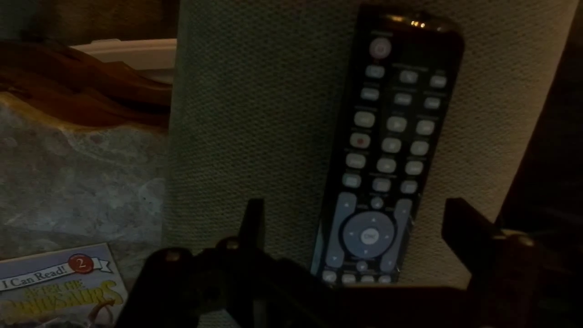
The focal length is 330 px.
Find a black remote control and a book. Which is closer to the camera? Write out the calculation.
Black remote control: pixel (407, 44), depth ≈ 13.8 cm
Book: pixel (63, 290), depth ≈ 37.7 cm
Depths: 13.8 < 37.7
Closer: black remote control
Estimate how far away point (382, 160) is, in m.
0.15
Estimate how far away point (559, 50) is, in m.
0.20
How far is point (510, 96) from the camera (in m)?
0.19
